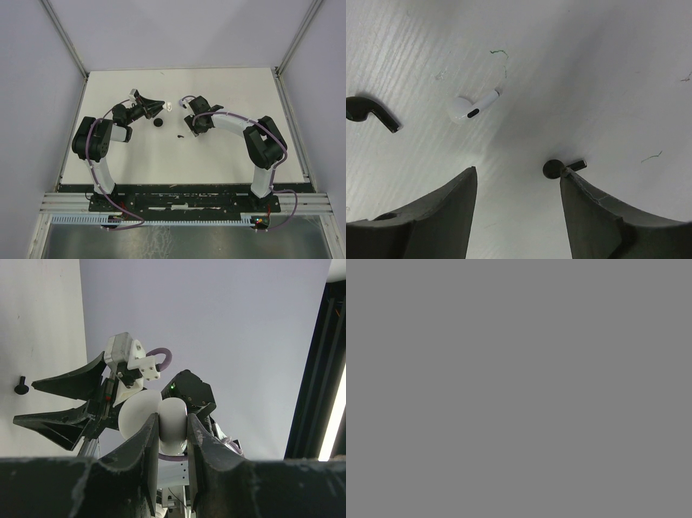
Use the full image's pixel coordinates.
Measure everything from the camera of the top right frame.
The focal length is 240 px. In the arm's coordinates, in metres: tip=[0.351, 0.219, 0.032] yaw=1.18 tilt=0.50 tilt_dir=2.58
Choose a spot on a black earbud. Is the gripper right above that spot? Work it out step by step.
Black earbud: pixel (367, 112)
Spot straight below the gripper: (515, 158)
Gap right in the image ≈ -0.091 m
Gap up in the image ≈ 0.037 m
Image right, in the arm's axes = (cos(yaw), sin(yaw)) = (cos(1.18), sin(1.18)) = (0.381, 0.925)
Image up, in the arm's axes = (-sin(yaw), cos(yaw)) = (-0.925, 0.381)
Move = gap right × image right + gap up × image up = -0.091 × (0.381, 0.925) + 0.037 × (-0.925, 0.381) = (-0.069, -0.070) m
New position = tip + move = (0.351, 0.219) + (-0.069, -0.070) = (0.282, 0.149) m
Distance to move = √((-0.069)² + (-0.070)²) = 0.098 m
Lined up (within 0.02 m)? 0.098 ≥ 0.02, so no
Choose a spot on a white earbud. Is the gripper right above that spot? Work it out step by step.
White earbud: pixel (470, 108)
Spot straight below the gripper: (515, 158)
Gap right in the image ≈ -0.030 m
Gap up in the image ≈ 0.038 m
Image right, in the arm's axes = (cos(yaw), sin(yaw)) = (cos(1.18), sin(1.18)) = (0.381, 0.925)
Image up, in the arm's axes = (-sin(yaw), cos(yaw)) = (-0.925, 0.381)
Move = gap right × image right + gap up × image up = -0.030 × (0.381, 0.925) + 0.038 × (-0.925, 0.381) = (-0.047, -0.013) m
New position = tip + move = (0.351, 0.219) + (-0.047, -0.013) = (0.304, 0.206) m
Distance to move = √((-0.047)² + (-0.013)²) = 0.049 m
Lined up (within 0.02 m)? 0.049 ≥ 0.02, so no
